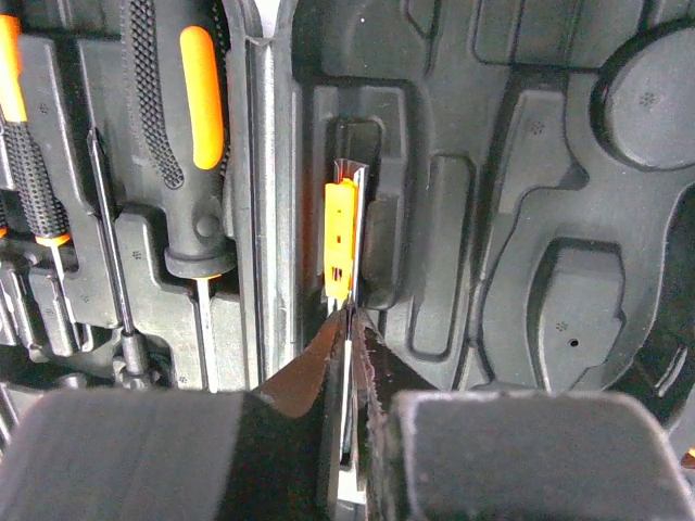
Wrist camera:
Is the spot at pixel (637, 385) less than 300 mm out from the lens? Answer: yes
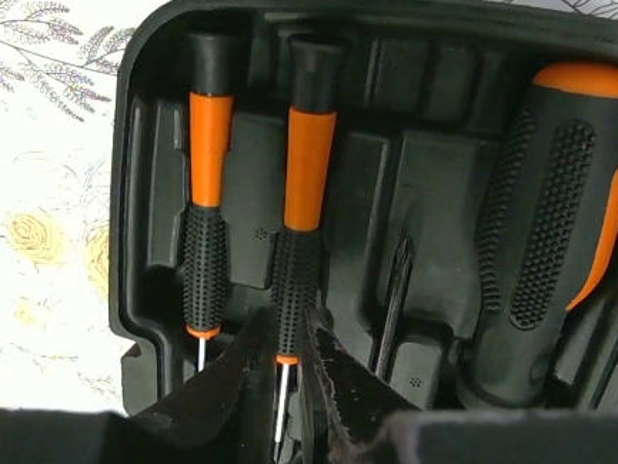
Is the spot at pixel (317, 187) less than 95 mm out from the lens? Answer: no
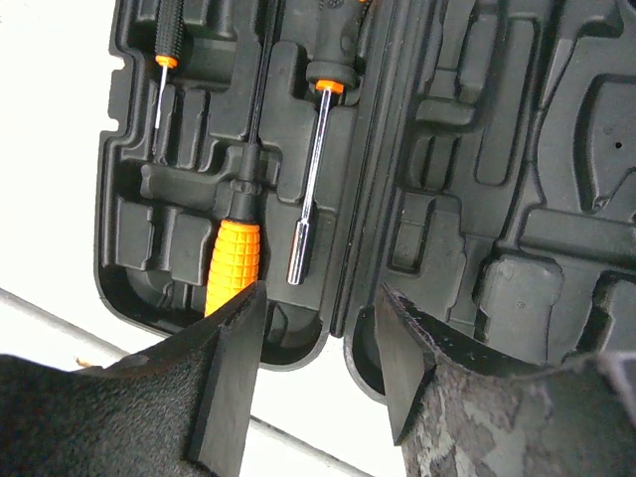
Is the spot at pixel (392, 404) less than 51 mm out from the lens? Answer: no
